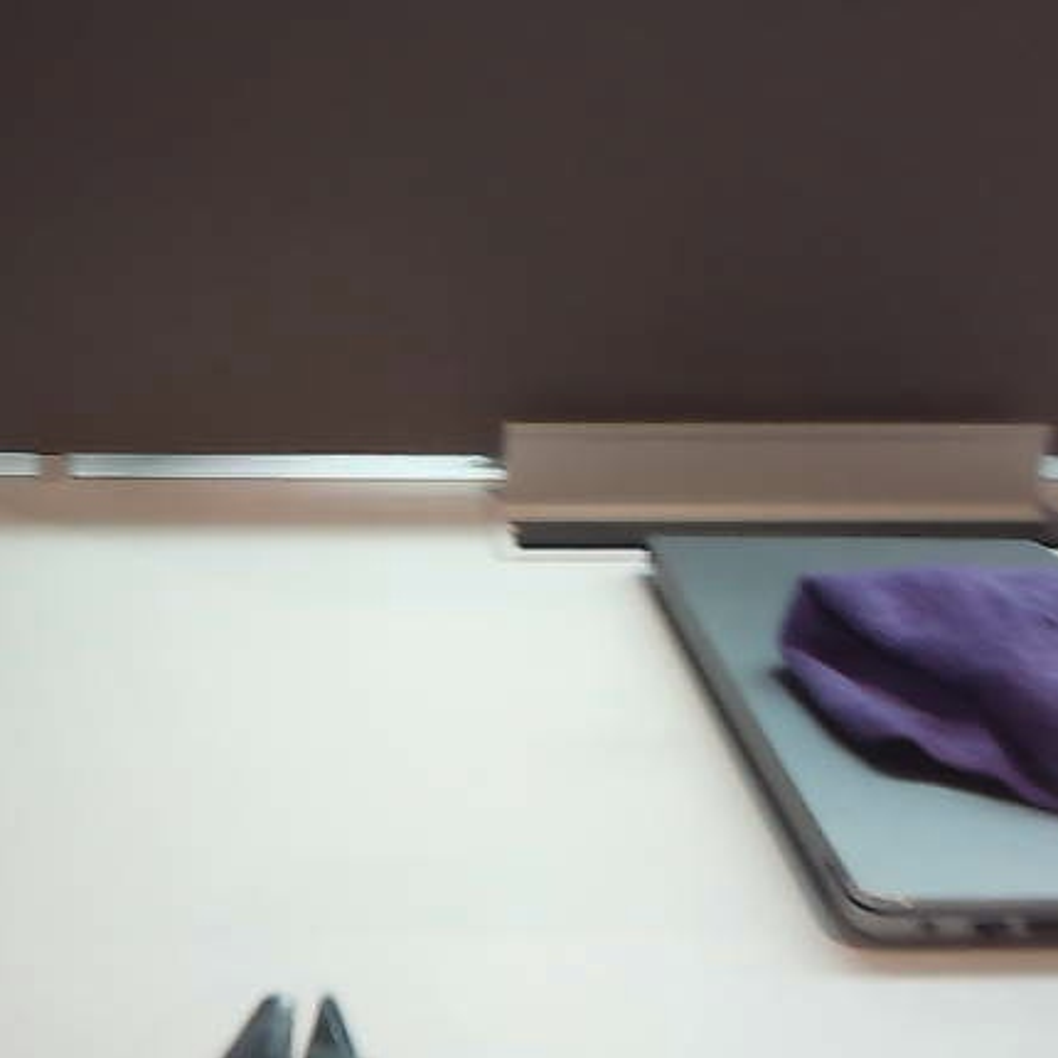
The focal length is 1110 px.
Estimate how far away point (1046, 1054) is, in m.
0.326
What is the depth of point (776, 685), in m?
0.491
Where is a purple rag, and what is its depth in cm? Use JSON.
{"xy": [992, 677], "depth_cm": 42.3}
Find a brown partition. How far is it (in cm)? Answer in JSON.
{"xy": [463, 222], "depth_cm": 74.8}
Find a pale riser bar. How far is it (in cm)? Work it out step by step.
Location: (771, 471)
Opposite edges: (503, 485), (1044, 485)
Apparent size = 1044 - 503 = 541 px
Physical size ~ 38.0 cm
Distance from the camera = focal length * physical size / apparent size = 1110 * 38.0 / 541 = 78.0 cm
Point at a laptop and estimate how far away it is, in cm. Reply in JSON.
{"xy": [759, 668], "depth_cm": 50.6}
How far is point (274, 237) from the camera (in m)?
0.754
